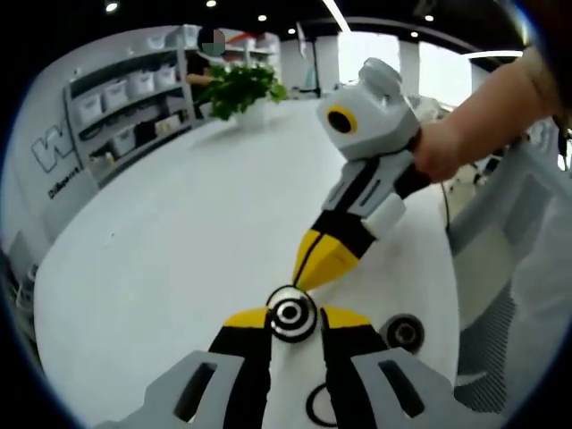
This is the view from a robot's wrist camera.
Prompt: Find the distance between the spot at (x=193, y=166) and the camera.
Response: ~473 mm

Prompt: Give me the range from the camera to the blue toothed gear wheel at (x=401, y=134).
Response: I can't find the blue toothed gear wheel in this picture.

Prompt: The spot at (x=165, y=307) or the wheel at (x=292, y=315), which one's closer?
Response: the wheel at (x=292, y=315)

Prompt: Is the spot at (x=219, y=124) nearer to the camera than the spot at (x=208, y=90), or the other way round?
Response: the spot at (x=208, y=90)

